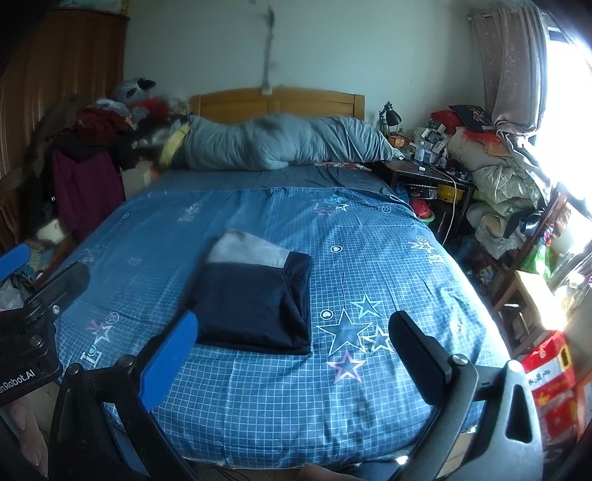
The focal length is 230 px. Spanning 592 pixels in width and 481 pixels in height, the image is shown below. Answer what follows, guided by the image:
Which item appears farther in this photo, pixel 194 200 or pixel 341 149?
pixel 341 149

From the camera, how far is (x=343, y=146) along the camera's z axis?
4.184 feet

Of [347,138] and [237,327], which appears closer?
[237,327]

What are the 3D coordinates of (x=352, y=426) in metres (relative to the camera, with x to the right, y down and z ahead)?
(0.092, 0.283, 0.270)

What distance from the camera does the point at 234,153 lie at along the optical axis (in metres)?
1.195

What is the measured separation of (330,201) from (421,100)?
164.0 centimetres

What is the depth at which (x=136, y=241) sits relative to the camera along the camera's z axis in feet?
2.077

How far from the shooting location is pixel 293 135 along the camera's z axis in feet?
3.935

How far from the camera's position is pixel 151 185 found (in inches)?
42.14

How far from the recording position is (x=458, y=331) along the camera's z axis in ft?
1.298

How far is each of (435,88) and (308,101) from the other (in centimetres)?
125.9

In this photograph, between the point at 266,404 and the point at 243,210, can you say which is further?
the point at 243,210

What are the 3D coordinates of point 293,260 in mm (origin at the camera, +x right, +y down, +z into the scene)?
(-1, 32, 566)

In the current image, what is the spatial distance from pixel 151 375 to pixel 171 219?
0.819 metres

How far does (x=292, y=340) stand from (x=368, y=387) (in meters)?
0.162

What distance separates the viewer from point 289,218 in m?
0.803

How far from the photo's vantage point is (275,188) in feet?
3.350

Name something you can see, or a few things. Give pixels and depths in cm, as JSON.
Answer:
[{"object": "garment", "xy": [255, 300], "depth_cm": 43.7}]
